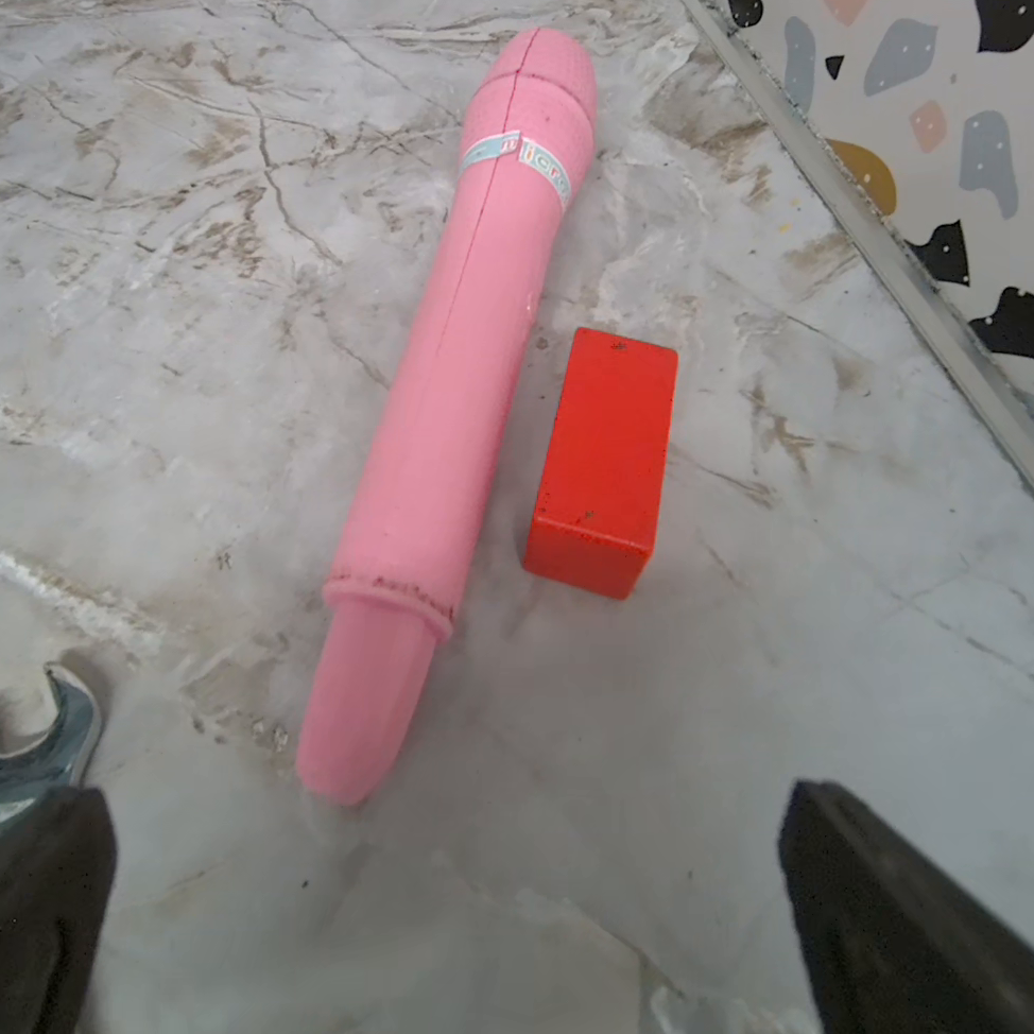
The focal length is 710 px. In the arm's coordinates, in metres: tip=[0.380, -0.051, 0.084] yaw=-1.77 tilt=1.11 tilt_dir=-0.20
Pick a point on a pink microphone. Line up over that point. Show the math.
Pink microphone: pixel (463, 397)
Where the gripper would land: (458, 884)
Gap right in the picture ≈ 0.002 m
Gap up in the picture ≈ 0.093 m
Picture right, in the arm's axes = (cos(yaw), sin(yaw)) = (cos(-1.77), sin(-1.77)) = (-0.198, -0.980)
Picture up, in the arm's axes = (-sin(yaw), cos(yaw)) = (0.980, -0.198)
Move = gap right × picture right + gap up × picture up = 0.002 × (-0.198, -0.980) + 0.093 × (0.980, -0.198) = (0.091, -0.020) m
Target = tip + move = (0.380, -0.051) + (0.091, -0.020) = (0.471, -0.071) m
Length of the move = √(0.091² + (-0.020)²) = 0.093 m
Lined up to begin with (within 0.02 m)? 0.093 ≥ 0.02, so no
